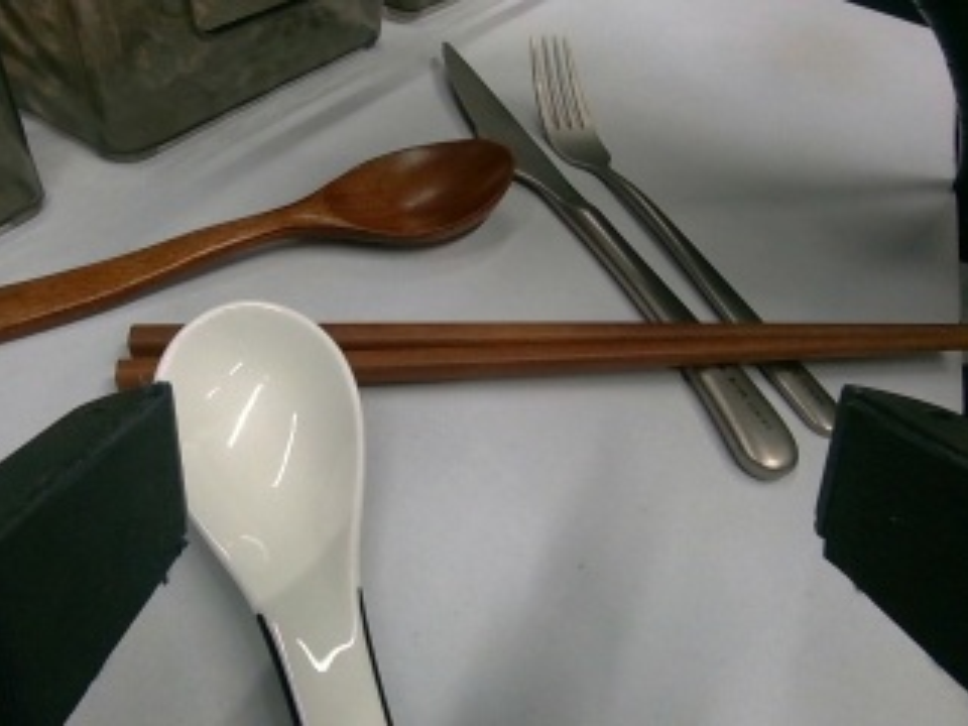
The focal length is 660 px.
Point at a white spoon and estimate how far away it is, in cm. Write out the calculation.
Location: (270, 467)
Edges: (202, 537), (361, 502)
Apparent span = √((361 - 202)² + (537 - 502)²) = 163 px
True span ≈ 3.1 cm
Distance from the camera = focal length · true span / apparent span = 660 · 3.1 / 163 = 12.6 cm
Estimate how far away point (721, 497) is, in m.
0.163
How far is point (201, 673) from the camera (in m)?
0.119
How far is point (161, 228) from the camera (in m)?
0.195
